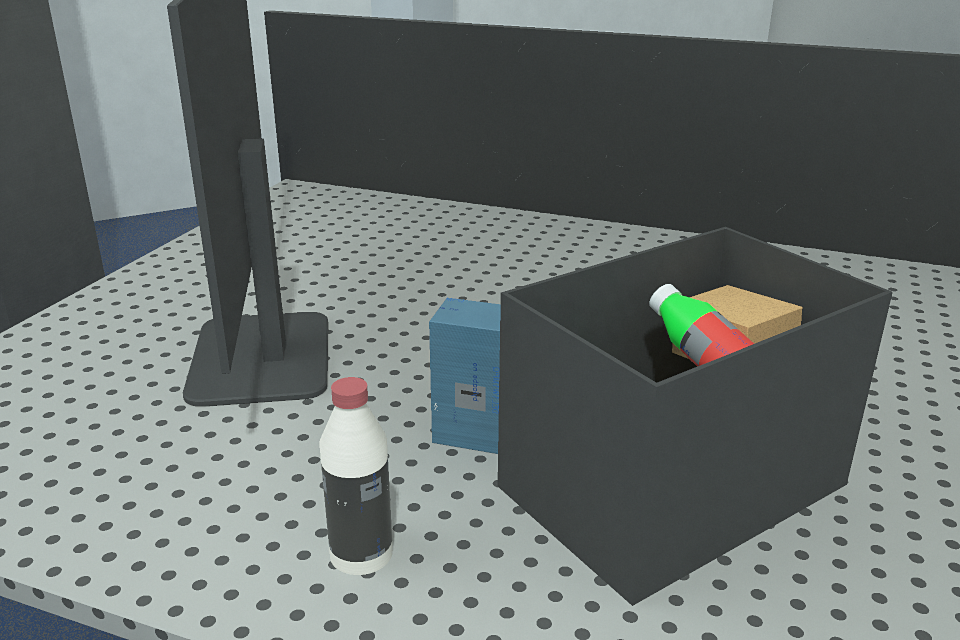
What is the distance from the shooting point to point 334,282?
135.4cm

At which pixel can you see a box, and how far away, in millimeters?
(465, 374), 924 millimeters

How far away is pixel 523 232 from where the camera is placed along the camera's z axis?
154.4 cm

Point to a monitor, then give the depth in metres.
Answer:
[237, 221], 0.965 metres

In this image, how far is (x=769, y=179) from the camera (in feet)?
4.796

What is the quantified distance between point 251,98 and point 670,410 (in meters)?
0.765

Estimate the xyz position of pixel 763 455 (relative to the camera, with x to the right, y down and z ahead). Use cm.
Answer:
(25.4, 12.1, 79.3)

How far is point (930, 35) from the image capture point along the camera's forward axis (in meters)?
3.772

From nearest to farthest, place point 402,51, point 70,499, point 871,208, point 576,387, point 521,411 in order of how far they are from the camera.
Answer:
point 576,387 → point 521,411 → point 70,499 → point 871,208 → point 402,51

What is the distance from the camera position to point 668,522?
0.744m

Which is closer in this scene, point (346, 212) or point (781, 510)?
point (781, 510)

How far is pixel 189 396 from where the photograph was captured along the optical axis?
1042 millimetres

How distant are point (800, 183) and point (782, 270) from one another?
0.606 meters

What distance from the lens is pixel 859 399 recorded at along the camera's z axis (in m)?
0.858

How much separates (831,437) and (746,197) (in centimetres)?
71.7

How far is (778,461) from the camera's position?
81.3 cm

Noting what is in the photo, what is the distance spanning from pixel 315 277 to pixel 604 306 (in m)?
0.614

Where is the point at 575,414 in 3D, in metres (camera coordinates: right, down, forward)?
(0.082, 0.081, 0.760)

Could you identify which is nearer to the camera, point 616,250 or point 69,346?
point 69,346
